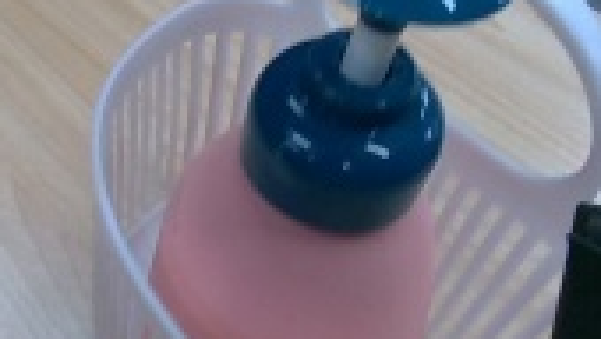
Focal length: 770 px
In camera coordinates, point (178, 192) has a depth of 18 centimetres.
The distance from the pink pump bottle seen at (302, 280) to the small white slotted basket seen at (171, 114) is 9 centimetres.
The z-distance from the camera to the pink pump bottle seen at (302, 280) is 16 centimetres.
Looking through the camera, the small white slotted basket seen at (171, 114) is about 23 centimetres away.
